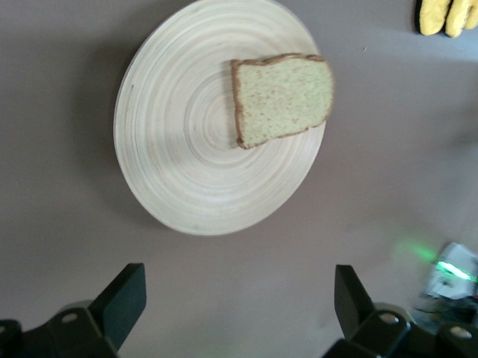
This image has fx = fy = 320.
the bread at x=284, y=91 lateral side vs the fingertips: Right.
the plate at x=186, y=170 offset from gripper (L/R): 8.3 centimeters to the left.
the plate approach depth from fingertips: 24.4 centimeters.
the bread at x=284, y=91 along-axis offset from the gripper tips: 27.4 centimeters.
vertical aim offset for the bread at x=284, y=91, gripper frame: 13.2 centimeters up.
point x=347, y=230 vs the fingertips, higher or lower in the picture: Higher.
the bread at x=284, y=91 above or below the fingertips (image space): Above.
